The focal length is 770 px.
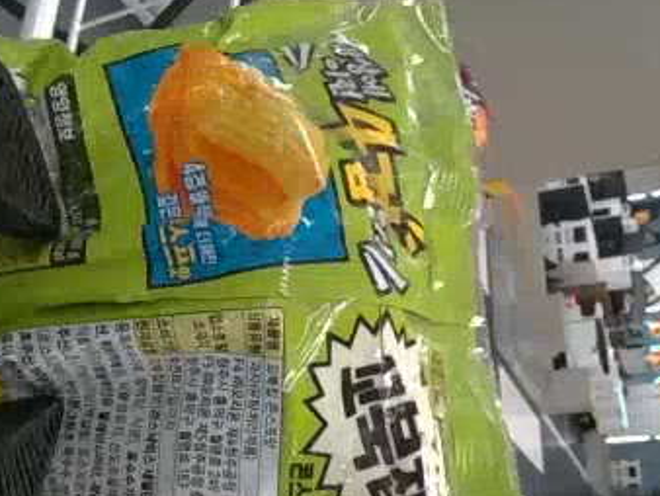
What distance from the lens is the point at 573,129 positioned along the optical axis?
1967mm

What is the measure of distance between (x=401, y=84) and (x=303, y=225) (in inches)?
1.63

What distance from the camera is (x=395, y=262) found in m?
0.145

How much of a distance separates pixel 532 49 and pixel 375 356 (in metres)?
1.743

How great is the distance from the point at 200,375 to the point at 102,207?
0.037m

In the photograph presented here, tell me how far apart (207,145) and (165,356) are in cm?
3.9

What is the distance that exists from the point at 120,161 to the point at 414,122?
0.193 feet

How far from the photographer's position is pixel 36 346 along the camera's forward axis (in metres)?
0.141

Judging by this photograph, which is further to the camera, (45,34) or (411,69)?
(45,34)

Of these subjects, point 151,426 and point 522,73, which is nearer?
point 151,426

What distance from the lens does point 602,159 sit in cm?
205.4

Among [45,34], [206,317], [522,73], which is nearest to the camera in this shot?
[206,317]

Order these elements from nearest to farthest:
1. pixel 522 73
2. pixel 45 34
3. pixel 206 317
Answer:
pixel 206 317, pixel 45 34, pixel 522 73

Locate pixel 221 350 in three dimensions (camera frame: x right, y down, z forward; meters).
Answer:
(-0.020, 0.019, 0.139)

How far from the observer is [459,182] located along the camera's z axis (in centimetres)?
16.1

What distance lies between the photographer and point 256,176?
0.453ft

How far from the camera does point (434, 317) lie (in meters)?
0.149

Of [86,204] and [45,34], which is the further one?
[45,34]

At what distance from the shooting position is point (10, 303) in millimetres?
145

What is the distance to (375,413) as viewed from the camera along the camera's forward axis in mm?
141

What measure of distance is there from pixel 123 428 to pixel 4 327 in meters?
0.030

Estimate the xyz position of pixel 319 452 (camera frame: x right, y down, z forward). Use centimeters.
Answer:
(-0.2, 3.7, 13.9)

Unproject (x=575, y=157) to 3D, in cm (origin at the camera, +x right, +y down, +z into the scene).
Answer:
(64.6, -23.8, 206.3)
